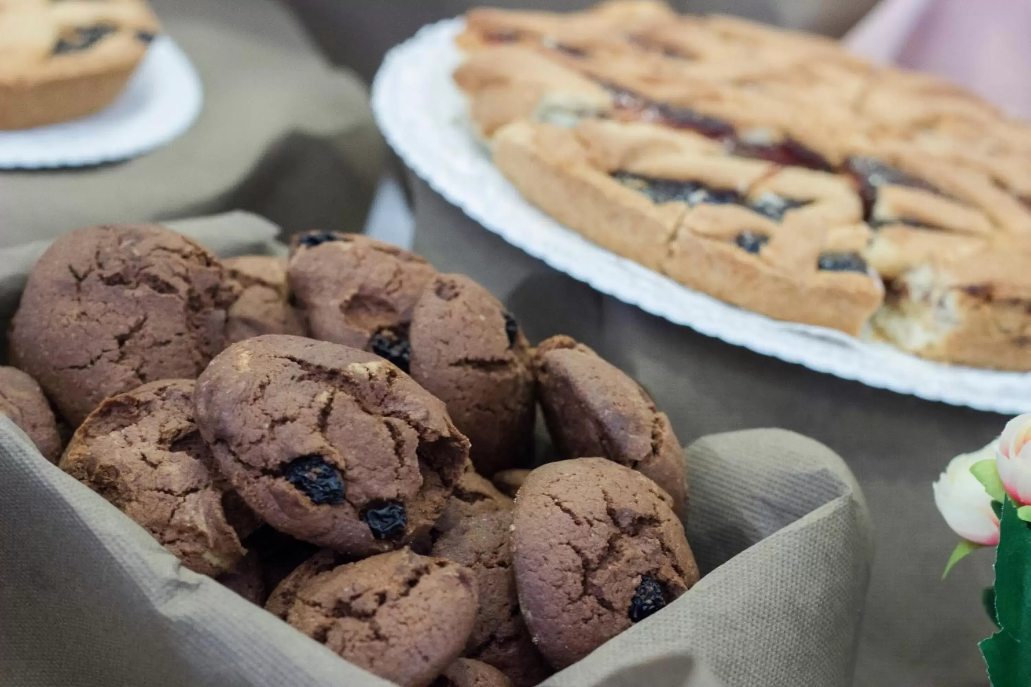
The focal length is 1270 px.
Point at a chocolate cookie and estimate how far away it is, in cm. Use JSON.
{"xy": [330, 442], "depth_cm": 28.8}
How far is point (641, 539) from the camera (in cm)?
29.8
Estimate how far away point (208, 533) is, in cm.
28.7
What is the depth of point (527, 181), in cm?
43.5
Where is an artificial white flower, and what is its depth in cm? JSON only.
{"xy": [967, 499], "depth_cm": 31.1}
